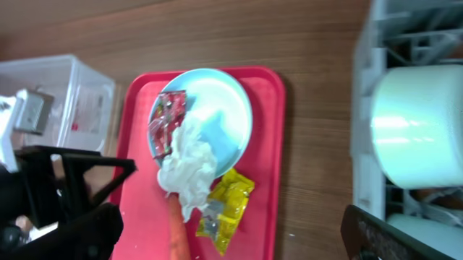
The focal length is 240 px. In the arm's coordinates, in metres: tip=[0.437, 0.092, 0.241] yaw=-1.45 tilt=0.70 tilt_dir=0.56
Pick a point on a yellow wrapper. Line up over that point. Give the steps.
Yellow wrapper: at (232, 191)
Going straight down, the gripper lands at: (290, 186)
Error right in the picture ≈ -0.078 m
Error up in the picture ≈ -0.007 m
Picture right, in the arm's axes = (cos(yaw), sin(yaw)) = (cos(-1.45), sin(-1.45)) = (0.121, -0.993)
Picture up, in the arm's axes = (-sin(yaw), cos(yaw)) = (0.993, 0.121)
Move = error right × picture right + error up × picture up = -0.078 × (0.121, -0.993) + (-0.007) × (0.993, 0.121) = (-0.016, 0.077) m
Goal = tip + move = (0.437, 0.092) + (-0.016, 0.077) = (0.421, 0.169) m
Length of the move = √((-0.016)² + 0.077²) = 0.079 m
Lined up before the move (within 0.02 m)? 0.079 ≥ 0.02, so no
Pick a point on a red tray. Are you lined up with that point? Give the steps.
Red tray: at (142, 245)
Going straight down, the gripper lands at: (290, 186)
Error right in the picture ≈ -0.248 m
Error up in the picture ≈ -0.103 m
Picture right, in the arm's axes = (cos(yaw), sin(yaw)) = (cos(-1.45), sin(-1.45)) = (0.121, -0.993)
Picture up, in the arm's axes = (-sin(yaw), cos(yaw)) = (0.993, 0.121)
Move = error right × picture right + error up × picture up = -0.248 × (0.121, -0.993) + (-0.103) × (0.993, 0.121) = (-0.132, 0.234) m
Goal = tip + move = (0.437, 0.092) + (-0.132, 0.234) = (0.305, 0.326) m
Length of the move = √((-0.132)² + 0.234²) = 0.269 m
Lined up (within 0.02 m)? 0.269 ≥ 0.02, so no
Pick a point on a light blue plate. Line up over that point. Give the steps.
Light blue plate: at (218, 100)
Going straight down, the gripper lands at: (290, 186)
Error right in the picture ≈ -0.108 m
Error up in the picture ≈ 0.134 m
Picture right, in the arm's axes = (cos(yaw), sin(yaw)) = (cos(-1.45), sin(-1.45)) = (0.121, -0.993)
Picture up, in the arm's axes = (-sin(yaw), cos(yaw)) = (0.993, 0.121)
Move = error right × picture right + error up × picture up = -0.108 × (0.121, -0.993) + 0.134 × (0.993, 0.121) = (0.120, 0.123) m
Goal = tip + move = (0.437, 0.092) + (0.120, 0.123) = (0.557, 0.215) m
Length of the move = √(0.120² + 0.123²) = 0.172 m
Lined up before the move (within 0.02 m)? 0.172 ≥ 0.02, so no
